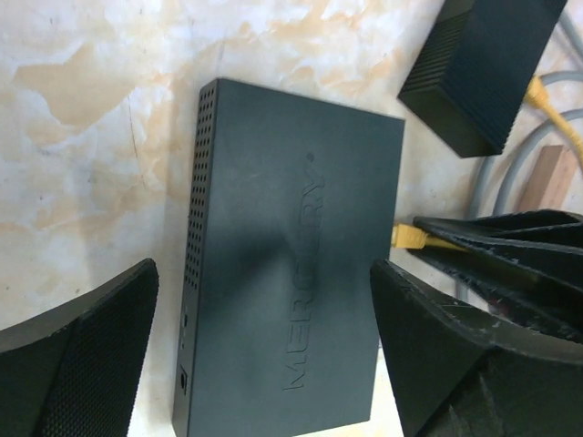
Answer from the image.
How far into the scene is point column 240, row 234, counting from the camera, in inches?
6.4 inches.

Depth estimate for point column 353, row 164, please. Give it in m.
0.187 meters.

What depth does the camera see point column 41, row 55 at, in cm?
14.2 centimeters.

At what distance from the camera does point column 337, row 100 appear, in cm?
21.0 centimeters.

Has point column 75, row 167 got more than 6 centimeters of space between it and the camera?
Yes.

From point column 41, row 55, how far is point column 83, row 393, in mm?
126 millimeters.

